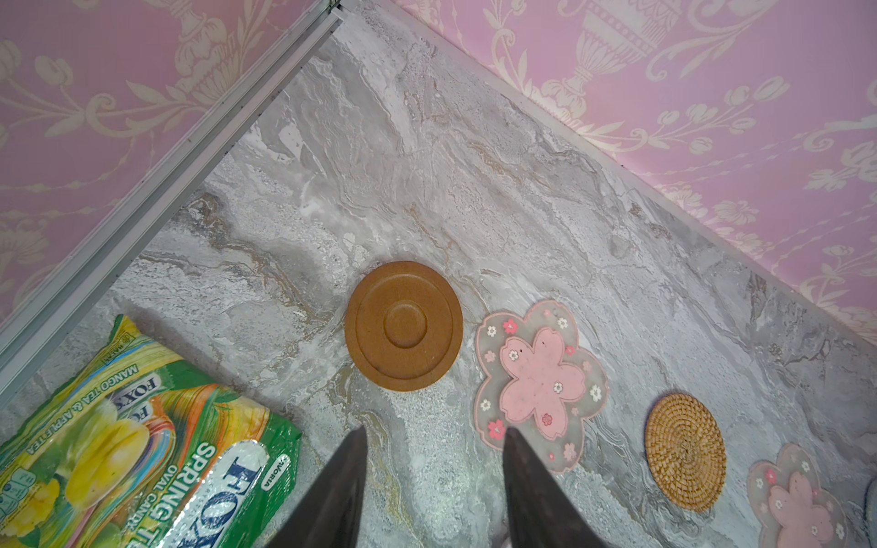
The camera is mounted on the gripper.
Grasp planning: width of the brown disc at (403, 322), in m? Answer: Approximately 0.106 m
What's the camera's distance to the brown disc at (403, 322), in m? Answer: Approximately 0.284 m
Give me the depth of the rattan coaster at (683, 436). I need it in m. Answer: Approximately 0.337 m
